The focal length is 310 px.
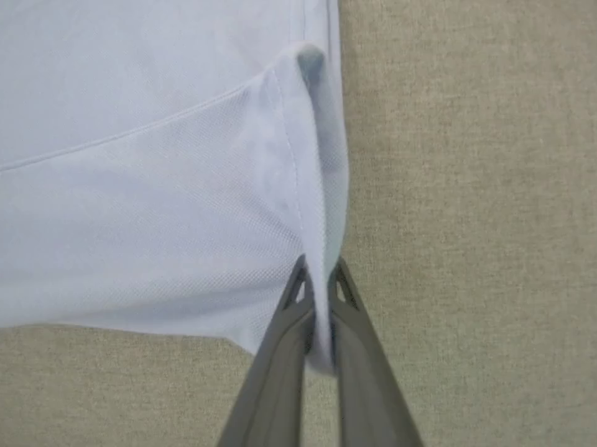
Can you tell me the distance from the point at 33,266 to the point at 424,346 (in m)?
0.192

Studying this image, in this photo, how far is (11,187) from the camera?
0.520ft

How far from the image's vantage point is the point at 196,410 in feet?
0.473

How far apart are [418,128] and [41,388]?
0.737 feet

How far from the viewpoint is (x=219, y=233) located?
0.467 ft

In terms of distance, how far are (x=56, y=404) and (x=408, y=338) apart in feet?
0.572

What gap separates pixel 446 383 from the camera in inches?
5.15

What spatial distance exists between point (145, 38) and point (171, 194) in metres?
0.083

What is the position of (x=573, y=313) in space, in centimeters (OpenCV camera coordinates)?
(12.3, 4.1, 12.5)

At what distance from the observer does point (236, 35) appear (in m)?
0.150

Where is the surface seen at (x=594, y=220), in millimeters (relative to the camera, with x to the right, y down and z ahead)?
(135, -2, 126)

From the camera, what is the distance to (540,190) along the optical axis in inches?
5.12

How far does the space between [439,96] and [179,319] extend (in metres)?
0.162

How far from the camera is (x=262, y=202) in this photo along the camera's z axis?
0.466ft

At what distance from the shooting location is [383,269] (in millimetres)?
137

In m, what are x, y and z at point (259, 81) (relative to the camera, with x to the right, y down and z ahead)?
(-0.019, -0.067, 0.145)

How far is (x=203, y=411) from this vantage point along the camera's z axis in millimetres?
144
